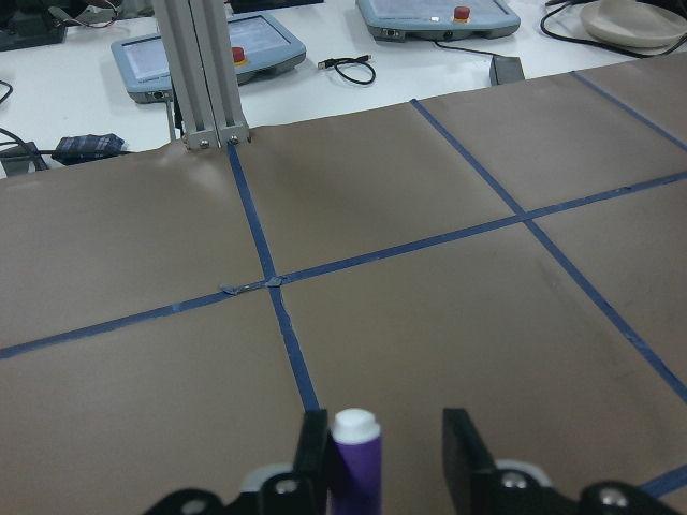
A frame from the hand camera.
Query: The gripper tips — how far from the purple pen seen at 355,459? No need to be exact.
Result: The fingertips are 2 centimeters from the purple pen seen at 355,459.
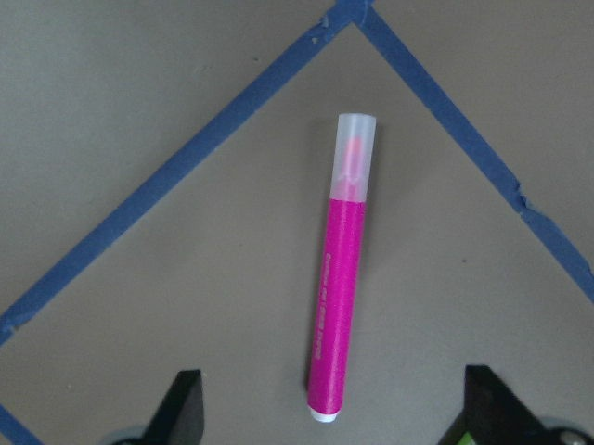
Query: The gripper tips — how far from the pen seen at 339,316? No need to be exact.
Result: The fingertips are 3 centimeters from the pen seen at 339,316.
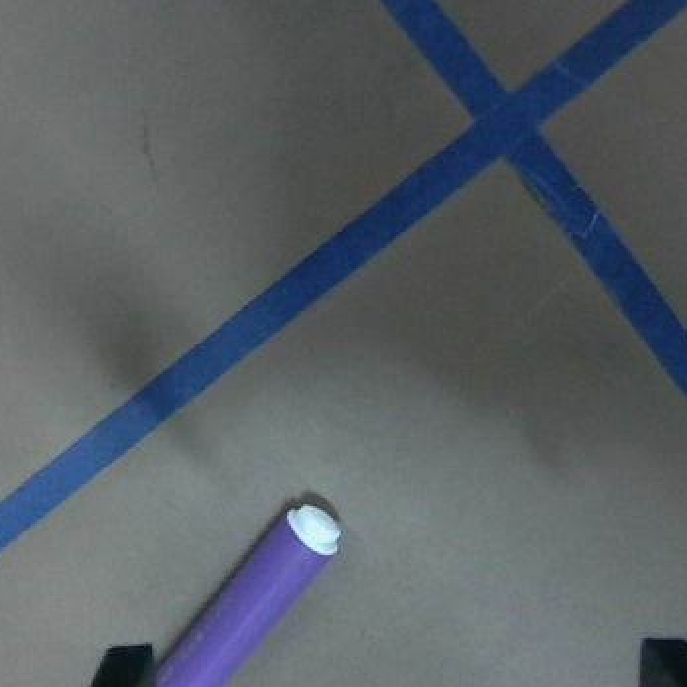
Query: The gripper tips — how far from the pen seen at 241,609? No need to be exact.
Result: The fingertips are 7 centimeters from the pen seen at 241,609.
